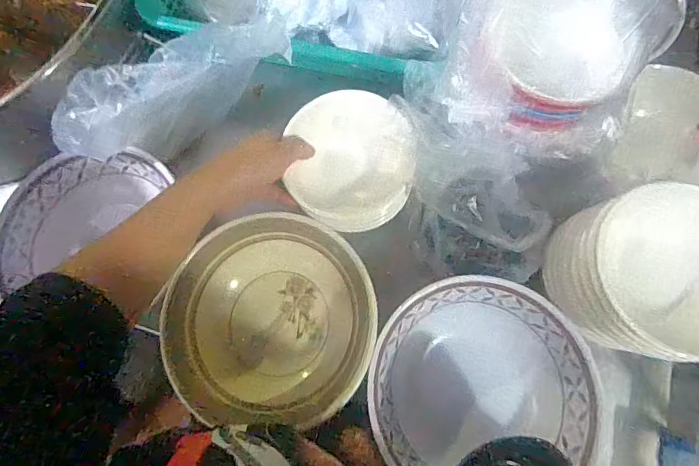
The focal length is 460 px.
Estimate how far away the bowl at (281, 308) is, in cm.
45.5
